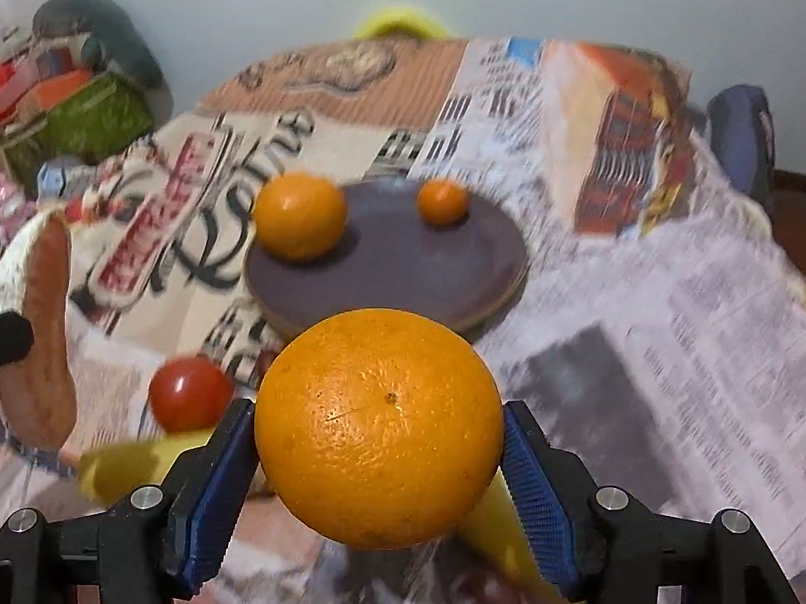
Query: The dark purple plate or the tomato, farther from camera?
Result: the dark purple plate
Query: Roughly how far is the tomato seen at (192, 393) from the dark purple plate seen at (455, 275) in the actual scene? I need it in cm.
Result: 18.0 cm
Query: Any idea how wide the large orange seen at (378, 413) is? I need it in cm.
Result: 5.8 cm
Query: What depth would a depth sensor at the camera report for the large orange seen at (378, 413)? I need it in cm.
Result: 9.2 cm
